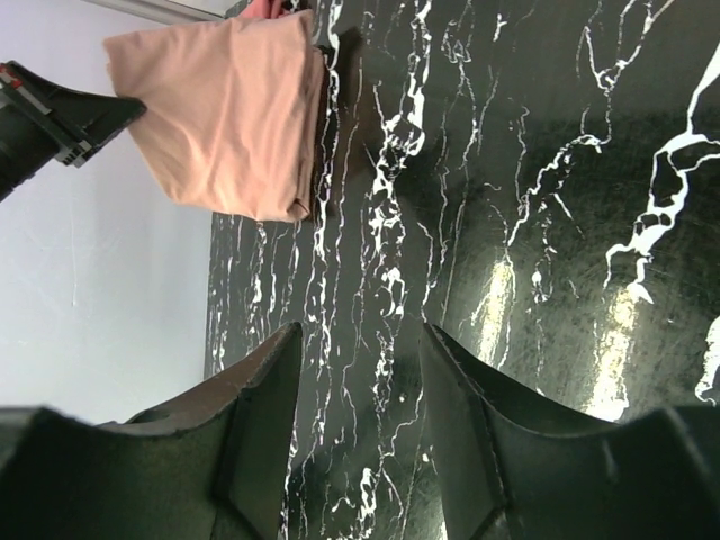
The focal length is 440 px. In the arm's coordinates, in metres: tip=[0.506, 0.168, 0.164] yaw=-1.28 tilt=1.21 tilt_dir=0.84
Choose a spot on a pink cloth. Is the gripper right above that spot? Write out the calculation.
Pink cloth: at (231, 89)
Spot straight below the gripper: (588, 318)
Error right in the picture ≈ -0.331 m
Error up in the picture ≈ 0.237 m
Picture right, in the arm's axes = (cos(yaw), sin(yaw)) = (cos(-1.28), sin(-1.28)) = (0.287, -0.958)
Picture up, in the arm's axes = (-sin(yaw), cos(yaw)) = (0.958, 0.287)
Move = error right · picture right + error up · picture up = -0.331 · (0.287, -0.958) + 0.237 · (0.958, 0.287) = (0.132, 0.385) m
Target = tip + move = (0.506, 0.168) + (0.132, 0.385) = (0.638, 0.553) m
Distance to move = √(0.132² + 0.385²) = 0.407 m
Lined up (within 0.02 m)? 0.407 ≥ 0.02, so no
